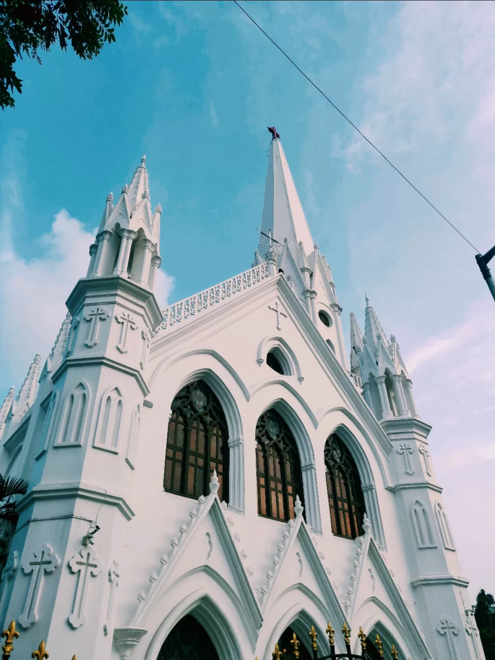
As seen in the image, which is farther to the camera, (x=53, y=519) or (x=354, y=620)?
(x=354, y=620)

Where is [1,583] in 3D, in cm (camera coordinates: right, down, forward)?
(-435, 448, 959)

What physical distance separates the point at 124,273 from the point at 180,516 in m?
5.70

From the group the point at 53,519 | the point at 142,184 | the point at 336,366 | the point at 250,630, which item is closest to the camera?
the point at 53,519

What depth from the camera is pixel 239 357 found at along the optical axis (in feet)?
50.4

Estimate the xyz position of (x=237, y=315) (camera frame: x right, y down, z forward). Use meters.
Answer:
(-0.30, -0.45, 16.31)

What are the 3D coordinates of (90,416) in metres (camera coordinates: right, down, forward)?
(-3.06, 1.68, 10.59)

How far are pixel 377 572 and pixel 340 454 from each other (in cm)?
362

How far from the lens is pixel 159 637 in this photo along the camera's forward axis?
997cm

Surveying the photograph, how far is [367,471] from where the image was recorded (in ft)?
55.6

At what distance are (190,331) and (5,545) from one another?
6.55 meters

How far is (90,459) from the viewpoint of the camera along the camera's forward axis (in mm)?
10062

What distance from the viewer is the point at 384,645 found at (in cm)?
1406

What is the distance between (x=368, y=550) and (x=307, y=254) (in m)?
14.7

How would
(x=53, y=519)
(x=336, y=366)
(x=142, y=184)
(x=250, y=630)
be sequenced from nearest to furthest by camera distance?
(x=53, y=519) → (x=250, y=630) → (x=142, y=184) → (x=336, y=366)

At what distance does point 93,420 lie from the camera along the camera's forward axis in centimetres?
1052

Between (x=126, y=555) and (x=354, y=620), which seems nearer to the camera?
(x=126, y=555)

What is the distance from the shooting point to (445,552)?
15.8 metres

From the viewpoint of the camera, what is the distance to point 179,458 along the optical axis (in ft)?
42.1

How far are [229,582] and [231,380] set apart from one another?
5.14 metres

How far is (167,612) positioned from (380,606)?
6490 mm

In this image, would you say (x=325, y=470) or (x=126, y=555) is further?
(x=325, y=470)

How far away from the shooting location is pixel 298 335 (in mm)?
17922
